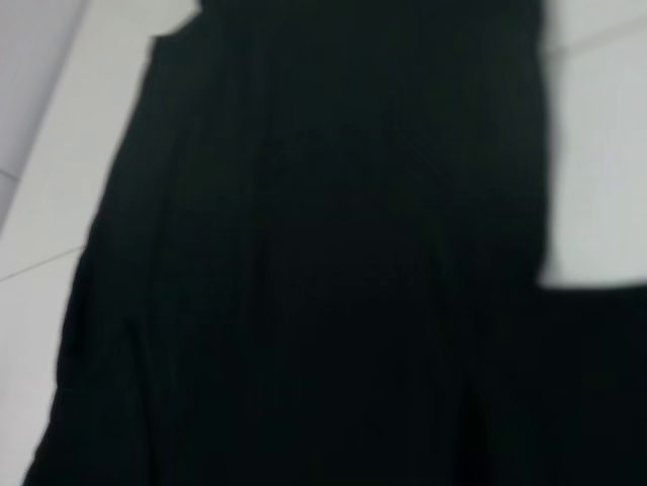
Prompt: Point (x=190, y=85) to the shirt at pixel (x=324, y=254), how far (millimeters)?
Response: 352 millimeters.

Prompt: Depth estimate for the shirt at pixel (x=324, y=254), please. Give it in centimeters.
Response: 42.6 centimeters.

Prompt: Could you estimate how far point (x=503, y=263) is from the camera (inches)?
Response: 13.1 inches.

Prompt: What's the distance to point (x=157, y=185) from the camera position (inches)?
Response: 25.0 inches.

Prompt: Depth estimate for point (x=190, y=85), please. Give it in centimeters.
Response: 68.6 centimeters.

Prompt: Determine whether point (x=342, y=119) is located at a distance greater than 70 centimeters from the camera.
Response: No.

